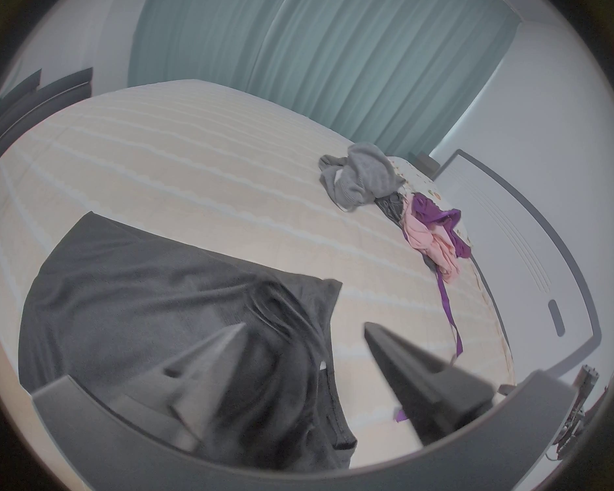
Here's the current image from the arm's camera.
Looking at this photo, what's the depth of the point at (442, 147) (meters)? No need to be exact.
1.11
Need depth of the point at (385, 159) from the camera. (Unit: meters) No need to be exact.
0.37
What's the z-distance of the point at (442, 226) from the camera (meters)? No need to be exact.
0.37
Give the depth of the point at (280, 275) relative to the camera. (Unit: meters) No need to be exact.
0.18
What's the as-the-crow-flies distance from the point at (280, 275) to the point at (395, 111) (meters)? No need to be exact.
1.63
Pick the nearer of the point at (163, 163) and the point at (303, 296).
point at (303, 296)
